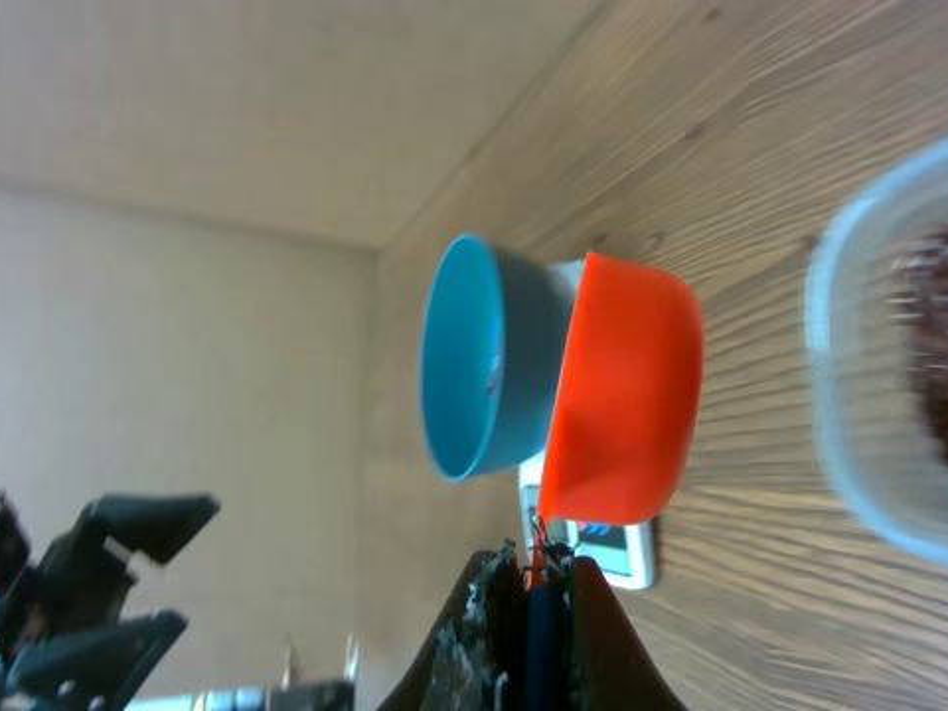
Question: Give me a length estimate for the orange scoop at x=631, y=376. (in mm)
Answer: 57 mm

